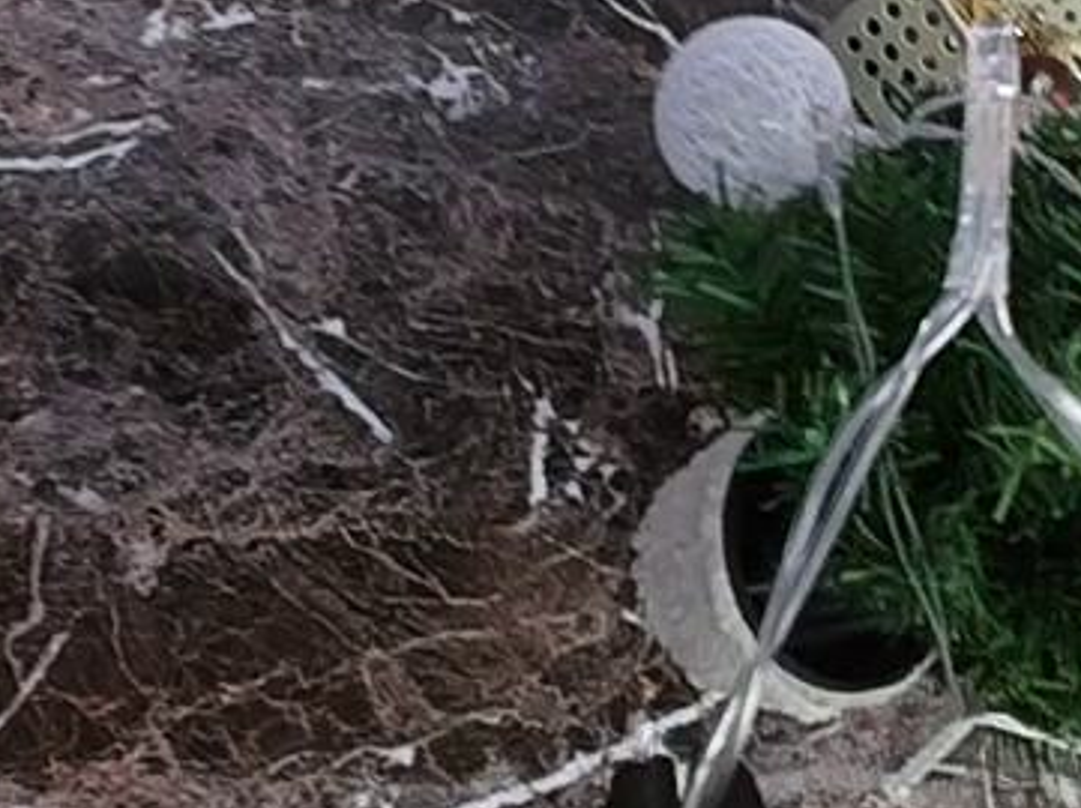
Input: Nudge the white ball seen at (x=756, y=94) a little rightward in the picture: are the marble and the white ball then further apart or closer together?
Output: further apart
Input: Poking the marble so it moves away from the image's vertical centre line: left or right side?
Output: right
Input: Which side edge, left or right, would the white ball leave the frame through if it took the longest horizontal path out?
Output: left
